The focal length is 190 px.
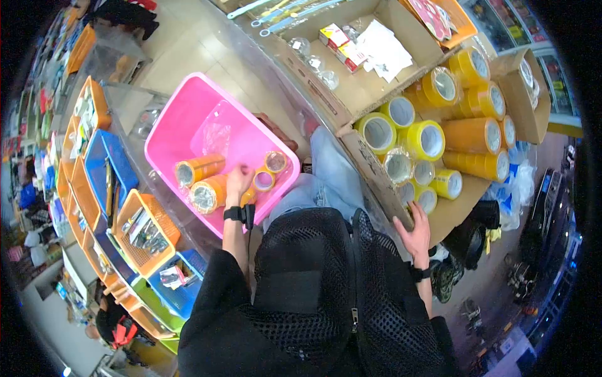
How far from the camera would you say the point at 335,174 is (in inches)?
22.14

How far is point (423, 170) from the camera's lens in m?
0.49

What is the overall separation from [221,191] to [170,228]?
256 millimetres

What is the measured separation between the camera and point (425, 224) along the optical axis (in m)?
0.38

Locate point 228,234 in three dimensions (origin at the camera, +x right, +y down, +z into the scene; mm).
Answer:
(-149, 108, 423)

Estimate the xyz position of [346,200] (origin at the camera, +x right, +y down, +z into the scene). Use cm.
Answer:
(14.3, 3.4, 50.3)

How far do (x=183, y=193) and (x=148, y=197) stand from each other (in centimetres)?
19.2

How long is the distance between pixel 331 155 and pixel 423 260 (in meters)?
0.40

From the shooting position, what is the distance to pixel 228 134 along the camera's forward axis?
822 millimetres

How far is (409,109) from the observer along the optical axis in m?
0.41

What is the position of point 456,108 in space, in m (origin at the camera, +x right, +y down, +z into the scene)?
(0.463, -0.225, 0.367)

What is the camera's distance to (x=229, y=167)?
86.2cm

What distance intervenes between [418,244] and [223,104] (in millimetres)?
879

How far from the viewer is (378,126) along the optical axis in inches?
18.22

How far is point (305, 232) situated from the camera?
38.2cm

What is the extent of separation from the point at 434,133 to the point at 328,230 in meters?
0.36

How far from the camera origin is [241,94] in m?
1.27
